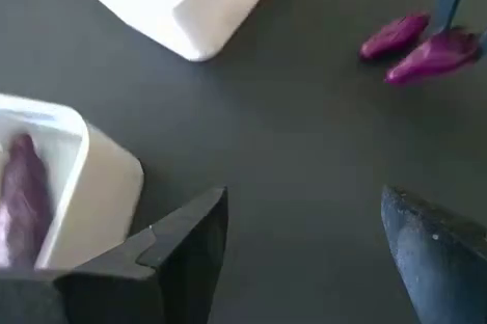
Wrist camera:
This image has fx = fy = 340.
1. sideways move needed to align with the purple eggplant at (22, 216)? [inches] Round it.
Something like 8 in left.
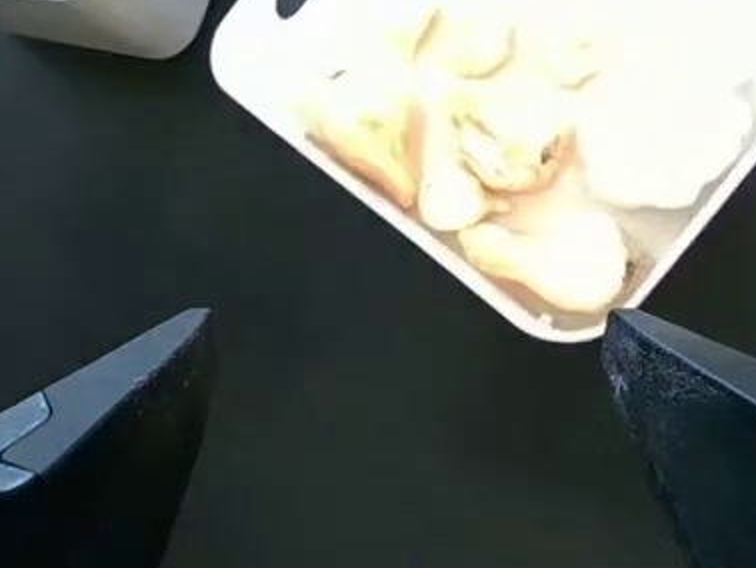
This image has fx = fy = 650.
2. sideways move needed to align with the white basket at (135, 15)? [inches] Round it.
Something like 6 in left.
